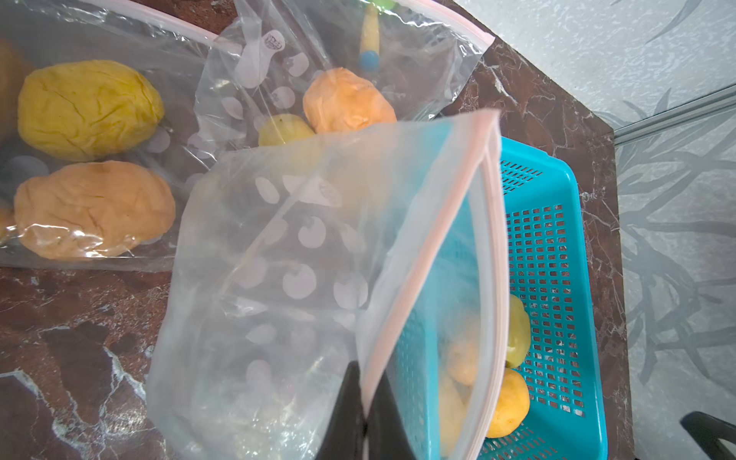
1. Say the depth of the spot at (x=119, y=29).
roughly 23.1 centimetres
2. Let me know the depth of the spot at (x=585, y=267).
roughly 33.2 centimetres
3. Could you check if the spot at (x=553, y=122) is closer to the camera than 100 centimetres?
yes
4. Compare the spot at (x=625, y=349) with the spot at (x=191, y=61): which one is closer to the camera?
the spot at (x=191, y=61)
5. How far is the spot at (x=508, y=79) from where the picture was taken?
roughly 49.8 centimetres
